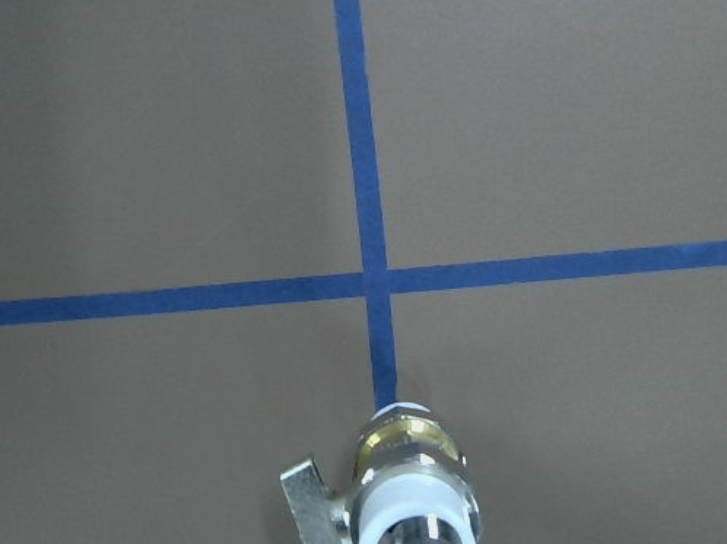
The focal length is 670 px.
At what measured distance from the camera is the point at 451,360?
0.911 feet

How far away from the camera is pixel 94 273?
27.9cm

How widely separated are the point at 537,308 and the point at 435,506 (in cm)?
11.3

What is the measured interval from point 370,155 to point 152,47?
97 millimetres

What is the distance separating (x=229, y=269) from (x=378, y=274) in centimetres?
6.1

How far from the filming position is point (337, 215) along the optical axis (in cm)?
27.4

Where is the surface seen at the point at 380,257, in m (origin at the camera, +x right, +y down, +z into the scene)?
(0.007, -0.006, 0.275)

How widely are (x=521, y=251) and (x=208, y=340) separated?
0.13m

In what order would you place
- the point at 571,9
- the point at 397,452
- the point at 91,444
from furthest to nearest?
the point at 91,444
the point at 571,9
the point at 397,452

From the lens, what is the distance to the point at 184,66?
0.27m

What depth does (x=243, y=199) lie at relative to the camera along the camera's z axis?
0.28 m

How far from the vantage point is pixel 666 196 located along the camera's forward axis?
0.27m

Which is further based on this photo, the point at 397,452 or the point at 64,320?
the point at 64,320

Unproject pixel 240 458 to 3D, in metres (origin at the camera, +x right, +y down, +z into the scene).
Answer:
(-0.052, 0.079, 0.284)

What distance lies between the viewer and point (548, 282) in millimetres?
273

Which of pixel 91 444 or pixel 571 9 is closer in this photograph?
pixel 571 9

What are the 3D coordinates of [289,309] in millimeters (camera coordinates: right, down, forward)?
(-30, 16, 278)

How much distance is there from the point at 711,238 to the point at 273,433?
19.6 cm

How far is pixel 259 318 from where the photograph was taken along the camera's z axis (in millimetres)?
279

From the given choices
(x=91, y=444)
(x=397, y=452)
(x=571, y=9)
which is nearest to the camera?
(x=397, y=452)

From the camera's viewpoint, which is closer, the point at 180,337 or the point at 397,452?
the point at 397,452

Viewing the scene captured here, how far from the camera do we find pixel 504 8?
0.868 feet

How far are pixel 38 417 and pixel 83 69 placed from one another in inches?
5.73
